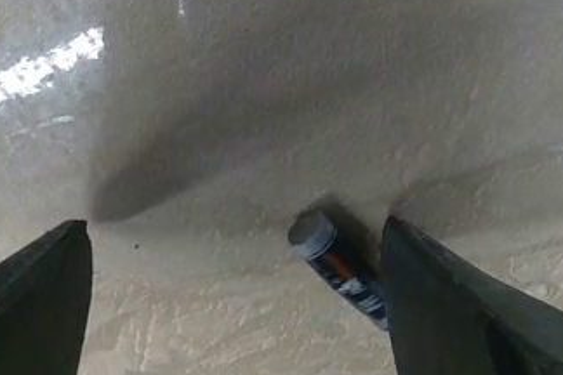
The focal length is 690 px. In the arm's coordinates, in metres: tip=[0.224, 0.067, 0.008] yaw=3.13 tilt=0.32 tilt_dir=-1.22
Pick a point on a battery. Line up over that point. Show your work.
Battery: at (318, 242)
Going straight down, the gripper lands at: (237, 224)
Gap right in the picture ≈ 0.018 m
Gap up in the picture ≈ -0.002 m
Picture right, in the arm's axes = (cos(yaw), sin(yaw)) = (cos(3.13), sin(3.13)) = (-1.000, 0.012)
Picture up, in the arm's axes = (-sin(yaw), cos(yaw)) = (-0.012, -1.000)
Move = gap right * picture right + gap up * picture up = 0.018 * (-1.000, 0.012) + (-0.002) * (-0.012, -1.000) = (-0.018, 0.002) m
New position = tip + move = (0.224, 0.067) + (-0.018, 0.002) = (0.206, 0.069) m
Distance to move = sqrt((-0.018)^2 + 0.002^2) = 0.018 m
Already lined up (within 0.02 m)? 0.018 < 0.02, so yes
